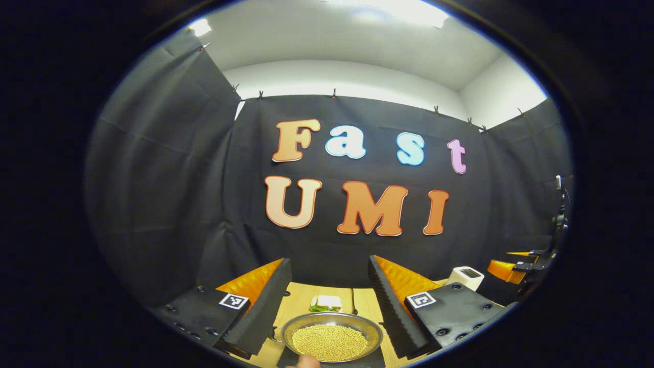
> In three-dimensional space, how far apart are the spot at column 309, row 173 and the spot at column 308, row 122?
30.6cm.
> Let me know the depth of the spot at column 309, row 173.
75.6cm.
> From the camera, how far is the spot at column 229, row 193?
79.6cm.
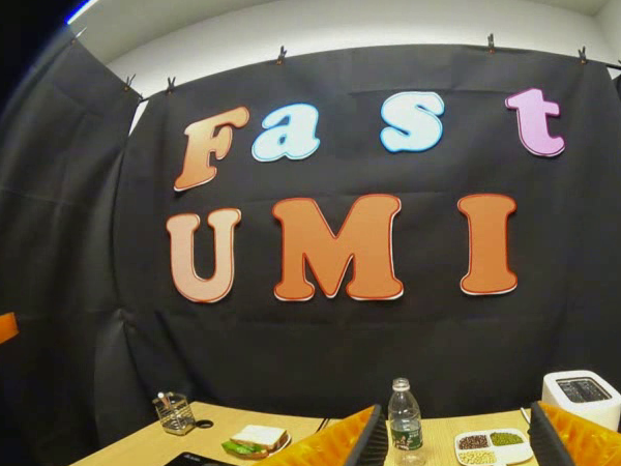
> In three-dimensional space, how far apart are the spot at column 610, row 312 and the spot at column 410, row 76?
93.9cm.
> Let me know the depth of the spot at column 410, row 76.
88.2cm.
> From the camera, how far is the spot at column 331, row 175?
88.1cm.
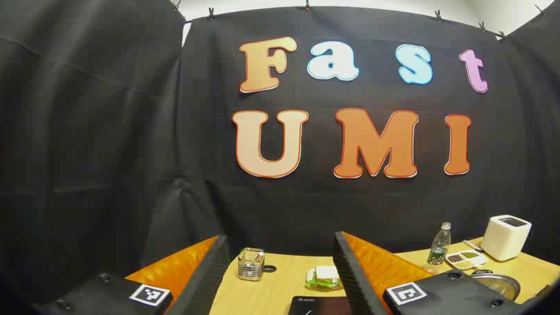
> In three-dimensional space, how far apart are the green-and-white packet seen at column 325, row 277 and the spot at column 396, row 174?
50.8cm.
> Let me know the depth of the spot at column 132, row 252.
55.9cm.
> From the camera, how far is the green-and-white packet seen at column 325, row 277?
56.2cm.
